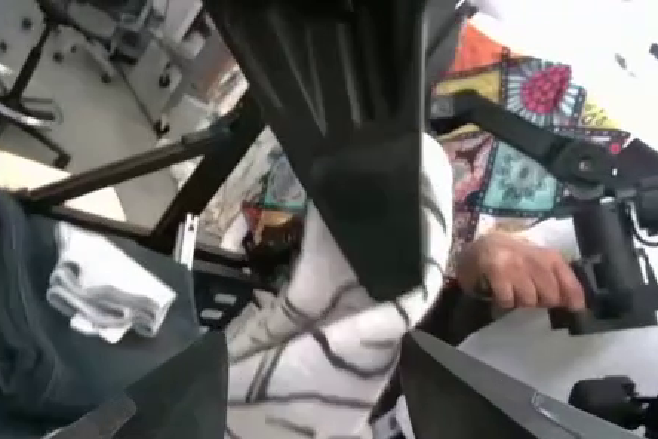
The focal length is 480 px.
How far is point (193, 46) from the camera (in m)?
3.645
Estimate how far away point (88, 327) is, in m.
0.441
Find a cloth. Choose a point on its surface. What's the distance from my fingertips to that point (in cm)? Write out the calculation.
Where the fingertips would meet: at (314, 355), depth ≈ 11.0 cm
Cloth: at (105, 291), depth ≈ 46.5 cm
Ahead = object depth − fingertip depth = 46.5 − 11.0 = 35.5 cm
Right of the fingertips ≈ -16.9 cm
Down from the fingertips ≈ 0.0 cm
Total distance = √(ahead² + right² + down²) = √(35.5² + (-16.9)² + 0.0²) = 39.3 cm
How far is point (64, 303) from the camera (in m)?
0.445
